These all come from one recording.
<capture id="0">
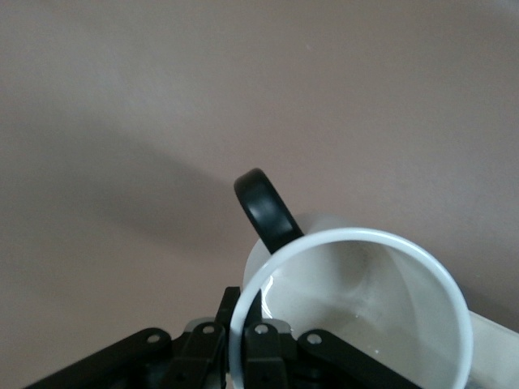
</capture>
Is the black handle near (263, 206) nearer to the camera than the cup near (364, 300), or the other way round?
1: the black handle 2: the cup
1
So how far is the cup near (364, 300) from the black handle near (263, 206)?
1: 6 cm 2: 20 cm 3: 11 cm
3
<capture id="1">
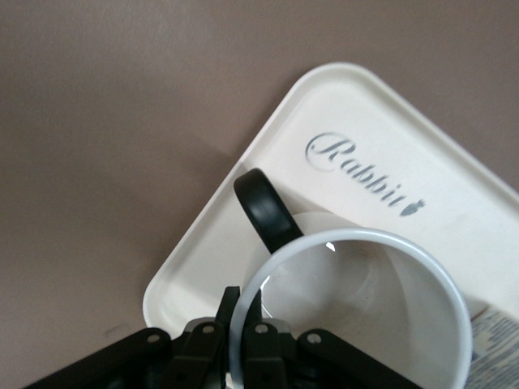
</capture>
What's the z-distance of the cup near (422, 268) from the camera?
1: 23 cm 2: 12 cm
2
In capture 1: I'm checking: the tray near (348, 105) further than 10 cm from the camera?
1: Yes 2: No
1
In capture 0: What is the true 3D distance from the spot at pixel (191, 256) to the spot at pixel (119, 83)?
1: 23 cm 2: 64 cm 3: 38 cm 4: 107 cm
1
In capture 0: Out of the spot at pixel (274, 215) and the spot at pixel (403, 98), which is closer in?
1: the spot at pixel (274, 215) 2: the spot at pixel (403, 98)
1
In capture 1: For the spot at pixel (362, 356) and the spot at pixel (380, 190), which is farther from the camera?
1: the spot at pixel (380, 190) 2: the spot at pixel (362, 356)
1
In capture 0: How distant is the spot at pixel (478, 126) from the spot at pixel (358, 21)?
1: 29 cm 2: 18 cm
2
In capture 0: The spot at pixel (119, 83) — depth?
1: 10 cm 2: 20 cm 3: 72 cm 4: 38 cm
4
